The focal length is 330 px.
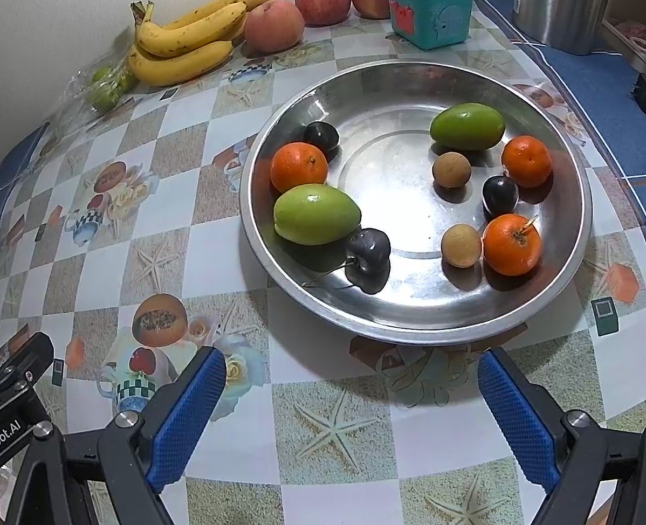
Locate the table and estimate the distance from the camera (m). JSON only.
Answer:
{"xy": [335, 433], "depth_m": 0.166}

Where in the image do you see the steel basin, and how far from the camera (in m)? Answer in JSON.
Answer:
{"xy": [581, 191], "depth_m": 0.160}

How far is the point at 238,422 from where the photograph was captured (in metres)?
0.178

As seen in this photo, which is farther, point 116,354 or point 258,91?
point 258,91

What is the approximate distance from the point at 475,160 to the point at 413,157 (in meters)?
0.048

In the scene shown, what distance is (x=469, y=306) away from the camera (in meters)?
0.176

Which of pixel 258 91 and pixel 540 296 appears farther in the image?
pixel 258 91

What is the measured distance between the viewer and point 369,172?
0.235 metres

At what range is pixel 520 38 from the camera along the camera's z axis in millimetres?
289

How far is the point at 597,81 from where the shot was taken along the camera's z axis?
0.240m

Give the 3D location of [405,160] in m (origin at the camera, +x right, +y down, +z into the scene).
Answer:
(0.061, -0.076, 0.234)

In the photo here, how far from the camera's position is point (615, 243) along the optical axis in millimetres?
169

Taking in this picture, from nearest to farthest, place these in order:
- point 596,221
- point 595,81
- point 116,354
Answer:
point 596,221 < point 116,354 < point 595,81

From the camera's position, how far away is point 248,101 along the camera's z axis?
0.300 metres

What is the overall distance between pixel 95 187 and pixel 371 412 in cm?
36.3

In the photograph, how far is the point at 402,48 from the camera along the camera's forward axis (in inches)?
11.86

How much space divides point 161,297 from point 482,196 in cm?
23.7

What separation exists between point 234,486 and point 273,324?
0.107 m

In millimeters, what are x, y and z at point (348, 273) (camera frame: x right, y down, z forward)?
(16, 7, 204)
